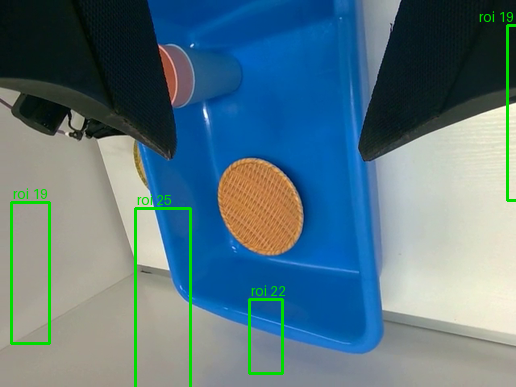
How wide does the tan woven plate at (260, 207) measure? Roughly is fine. 174 millimeters
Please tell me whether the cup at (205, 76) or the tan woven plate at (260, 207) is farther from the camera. the tan woven plate
